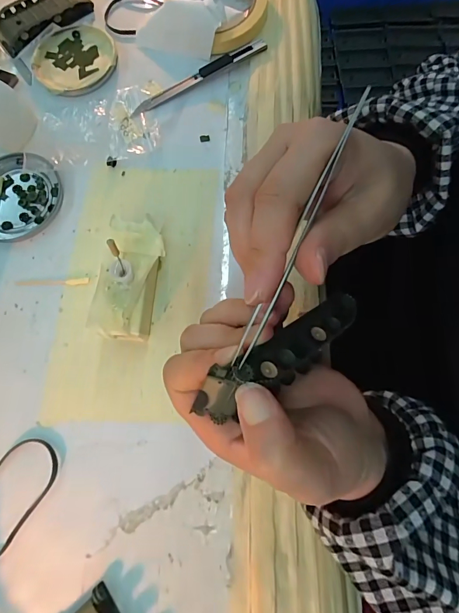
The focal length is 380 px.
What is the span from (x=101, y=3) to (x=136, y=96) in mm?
135

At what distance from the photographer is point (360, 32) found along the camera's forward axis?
64.7 centimetres

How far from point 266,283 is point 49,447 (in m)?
0.209

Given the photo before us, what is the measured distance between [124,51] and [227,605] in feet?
1.416

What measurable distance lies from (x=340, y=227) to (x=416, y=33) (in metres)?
0.759

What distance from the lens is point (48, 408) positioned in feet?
0.911

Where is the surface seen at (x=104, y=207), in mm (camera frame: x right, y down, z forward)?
(-105, -86, 296)

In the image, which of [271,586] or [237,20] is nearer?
[271,586]

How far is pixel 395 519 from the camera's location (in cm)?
21.1

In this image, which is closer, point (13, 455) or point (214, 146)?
point (13, 455)

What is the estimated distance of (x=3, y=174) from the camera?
297 mm

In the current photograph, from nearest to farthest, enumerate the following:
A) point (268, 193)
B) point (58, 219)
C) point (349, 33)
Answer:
point (268, 193)
point (58, 219)
point (349, 33)

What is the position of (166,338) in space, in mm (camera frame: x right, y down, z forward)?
(-47, 17, 285)

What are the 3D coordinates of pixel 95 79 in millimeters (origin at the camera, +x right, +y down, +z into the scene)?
(-128, -218, 308)

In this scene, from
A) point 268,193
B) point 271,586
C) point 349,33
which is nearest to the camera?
point 268,193

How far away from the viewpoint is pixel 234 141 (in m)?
0.304

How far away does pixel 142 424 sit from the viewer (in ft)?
0.910

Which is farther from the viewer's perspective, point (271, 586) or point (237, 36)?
point (237, 36)

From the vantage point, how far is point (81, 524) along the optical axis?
271 millimetres

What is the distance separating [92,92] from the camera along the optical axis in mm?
306

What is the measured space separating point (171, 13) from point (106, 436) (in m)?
0.353

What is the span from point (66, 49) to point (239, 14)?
6.88 inches

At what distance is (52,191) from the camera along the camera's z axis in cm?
29.6
